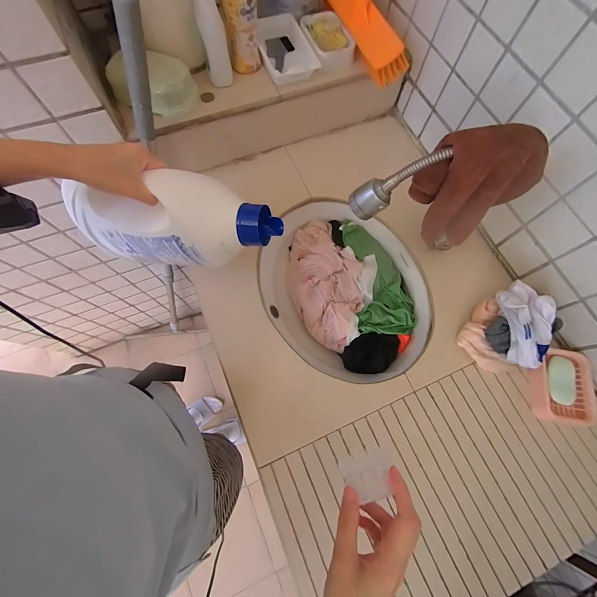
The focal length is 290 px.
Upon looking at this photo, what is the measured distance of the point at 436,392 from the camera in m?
0.517

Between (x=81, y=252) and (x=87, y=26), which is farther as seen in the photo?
(x=81, y=252)

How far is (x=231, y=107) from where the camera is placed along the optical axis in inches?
21.89

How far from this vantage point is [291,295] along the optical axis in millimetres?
636

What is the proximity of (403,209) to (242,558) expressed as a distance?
1.464 m

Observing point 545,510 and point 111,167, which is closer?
point 111,167

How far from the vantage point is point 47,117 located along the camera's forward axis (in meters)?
0.446

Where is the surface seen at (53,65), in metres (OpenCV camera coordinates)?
(-0.337, -0.320, 0.396)

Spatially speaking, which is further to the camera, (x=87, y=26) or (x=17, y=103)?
(x=87, y=26)

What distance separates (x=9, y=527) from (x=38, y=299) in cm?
93.9

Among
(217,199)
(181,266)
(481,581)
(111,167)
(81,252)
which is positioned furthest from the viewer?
(181,266)

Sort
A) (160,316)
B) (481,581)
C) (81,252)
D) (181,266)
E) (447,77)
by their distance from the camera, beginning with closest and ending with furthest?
(481,581)
(447,77)
(81,252)
(181,266)
(160,316)

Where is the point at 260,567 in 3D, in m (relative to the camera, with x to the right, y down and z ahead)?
(-0.156, 1.103, 1.182)

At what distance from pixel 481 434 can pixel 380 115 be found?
2.439 feet

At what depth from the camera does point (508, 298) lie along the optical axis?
1.591ft

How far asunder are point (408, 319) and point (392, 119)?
0.502 metres

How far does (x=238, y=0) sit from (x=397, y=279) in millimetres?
568

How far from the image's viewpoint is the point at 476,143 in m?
0.335

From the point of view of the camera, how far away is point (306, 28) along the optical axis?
61.1cm

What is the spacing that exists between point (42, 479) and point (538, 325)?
0.618 meters

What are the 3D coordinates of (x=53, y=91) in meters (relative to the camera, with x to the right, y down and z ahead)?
(-0.358, -0.302, 0.422)

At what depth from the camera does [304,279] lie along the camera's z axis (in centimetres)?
63.9

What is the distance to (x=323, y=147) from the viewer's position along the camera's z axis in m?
0.719
